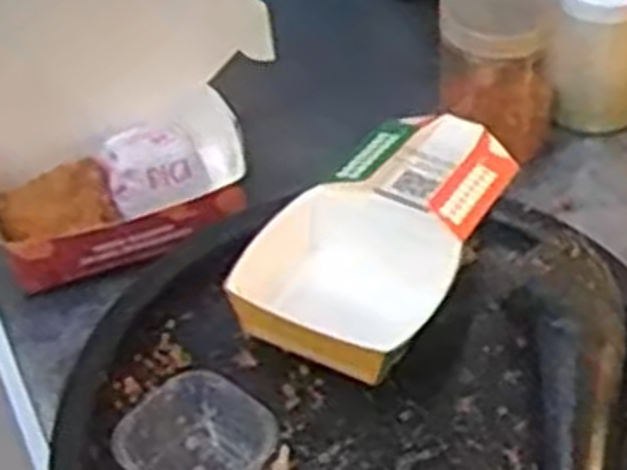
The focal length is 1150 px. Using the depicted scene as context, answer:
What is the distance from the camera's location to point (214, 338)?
71.5 centimetres

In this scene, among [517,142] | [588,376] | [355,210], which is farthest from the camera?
[517,142]

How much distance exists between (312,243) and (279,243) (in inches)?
0.80

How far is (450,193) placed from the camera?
751 millimetres

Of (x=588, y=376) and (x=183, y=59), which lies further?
(x=183, y=59)

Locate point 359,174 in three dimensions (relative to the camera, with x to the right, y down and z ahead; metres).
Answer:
(0.030, -0.040, 0.761)

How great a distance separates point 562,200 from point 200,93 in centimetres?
28.6

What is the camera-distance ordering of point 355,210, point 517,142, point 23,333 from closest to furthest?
point 355,210 < point 23,333 < point 517,142

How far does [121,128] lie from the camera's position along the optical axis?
0.846 metres

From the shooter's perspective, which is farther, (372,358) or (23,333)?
(23,333)

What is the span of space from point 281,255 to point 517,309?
147 millimetres

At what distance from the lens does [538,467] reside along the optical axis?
652mm

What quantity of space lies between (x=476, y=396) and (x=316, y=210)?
15.1cm

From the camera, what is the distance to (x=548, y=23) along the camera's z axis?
0.829 m

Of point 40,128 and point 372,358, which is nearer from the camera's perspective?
point 372,358

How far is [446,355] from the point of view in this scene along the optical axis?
0.698m

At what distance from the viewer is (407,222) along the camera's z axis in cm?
71.9

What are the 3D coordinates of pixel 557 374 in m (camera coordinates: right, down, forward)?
(0.142, 0.082, 0.665)

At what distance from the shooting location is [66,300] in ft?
2.655

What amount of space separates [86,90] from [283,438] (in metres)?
0.299

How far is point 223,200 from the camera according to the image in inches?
31.22

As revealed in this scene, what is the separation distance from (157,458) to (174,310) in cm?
10.2

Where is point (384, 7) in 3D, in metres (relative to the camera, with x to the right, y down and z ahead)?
(0.065, -0.208, 1.049)
